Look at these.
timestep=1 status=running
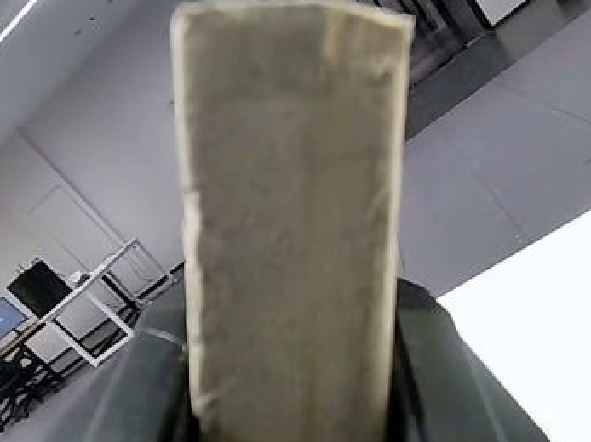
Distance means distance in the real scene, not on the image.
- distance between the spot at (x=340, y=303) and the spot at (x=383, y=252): 1 cm
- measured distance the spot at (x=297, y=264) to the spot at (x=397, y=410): 2 cm
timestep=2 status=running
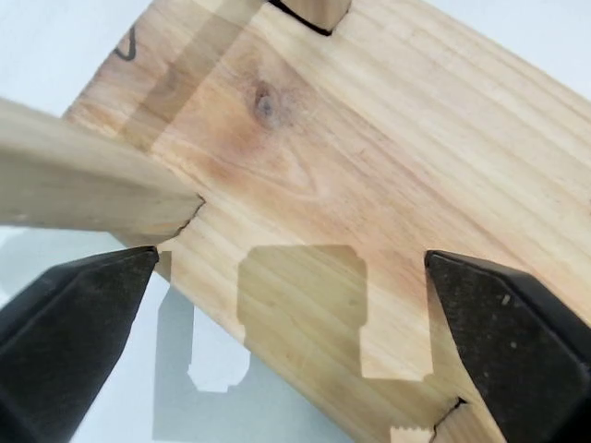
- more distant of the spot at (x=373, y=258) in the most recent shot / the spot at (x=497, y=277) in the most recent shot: the spot at (x=373, y=258) in the most recent shot
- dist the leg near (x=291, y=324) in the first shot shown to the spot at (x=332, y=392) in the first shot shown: 1 cm
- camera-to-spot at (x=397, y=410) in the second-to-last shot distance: 6 cm
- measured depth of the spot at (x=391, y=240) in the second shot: 11 cm
